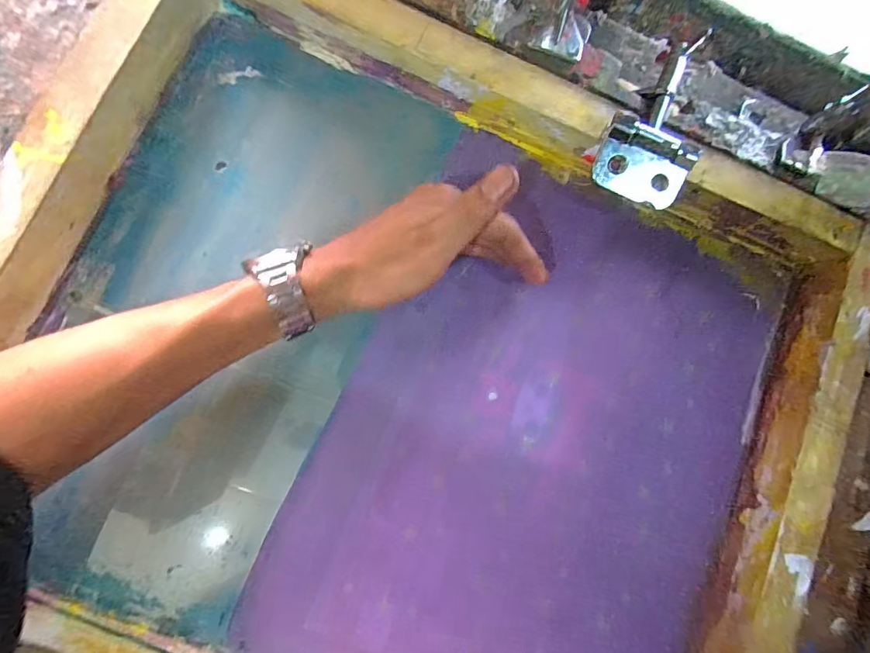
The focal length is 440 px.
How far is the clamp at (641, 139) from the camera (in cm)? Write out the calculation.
Edges: (711, 29), (616, 195)
Actual span ≈ 12.8 cm
Span in the image = √((711 − 616)² + (195 − 29)²) = 191 px
Distance = focal length × actual span ÷ span in the image = 440 × 12.8 ÷ 191 = 29.5 cm
